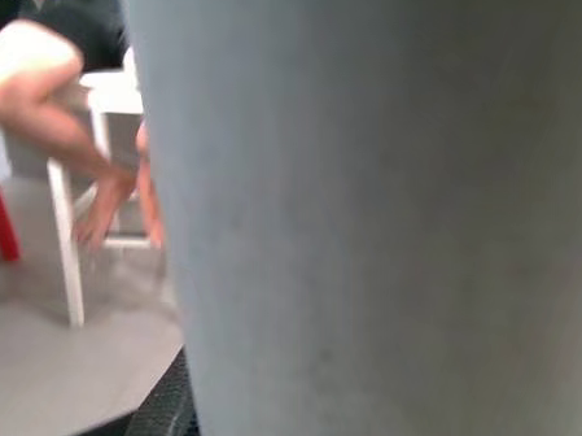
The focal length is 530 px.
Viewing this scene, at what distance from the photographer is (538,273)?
4.5 centimetres

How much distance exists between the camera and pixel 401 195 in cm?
4.4

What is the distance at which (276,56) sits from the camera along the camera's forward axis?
0.043 meters

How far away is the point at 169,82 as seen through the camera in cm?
5.0

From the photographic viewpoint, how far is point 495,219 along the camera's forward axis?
43 mm

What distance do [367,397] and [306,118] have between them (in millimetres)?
28

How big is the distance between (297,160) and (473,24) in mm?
17

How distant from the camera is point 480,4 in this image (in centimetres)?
3.8

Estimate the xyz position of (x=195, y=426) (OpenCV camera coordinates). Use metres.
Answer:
(-0.012, 0.026, 0.067)

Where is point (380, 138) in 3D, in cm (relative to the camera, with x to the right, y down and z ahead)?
(0.7, -0.6, 4.3)

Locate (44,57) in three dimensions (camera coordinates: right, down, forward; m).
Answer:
(-0.432, -0.281, 0.961)

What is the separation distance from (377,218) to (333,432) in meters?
0.024

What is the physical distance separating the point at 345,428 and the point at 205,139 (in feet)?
0.105

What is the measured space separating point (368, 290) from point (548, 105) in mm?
21

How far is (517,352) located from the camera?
0.157 feet

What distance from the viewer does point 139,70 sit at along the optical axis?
0.053 m

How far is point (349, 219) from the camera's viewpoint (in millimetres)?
46
